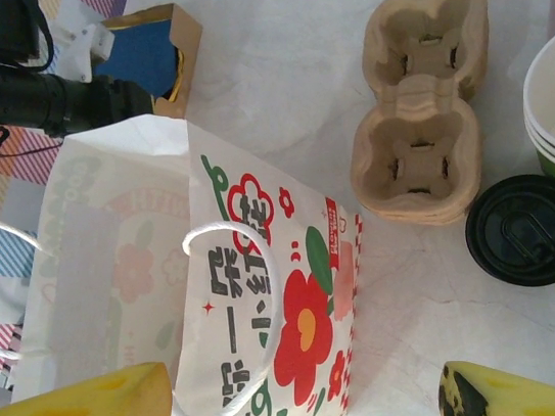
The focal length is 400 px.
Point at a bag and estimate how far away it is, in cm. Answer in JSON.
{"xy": [120, 298], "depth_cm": 30.9}
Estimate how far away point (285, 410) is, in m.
0.278
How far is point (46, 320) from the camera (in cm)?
25.6
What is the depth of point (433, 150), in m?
0.370
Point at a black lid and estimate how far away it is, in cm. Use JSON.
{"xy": [530, 224], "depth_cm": 33.5}
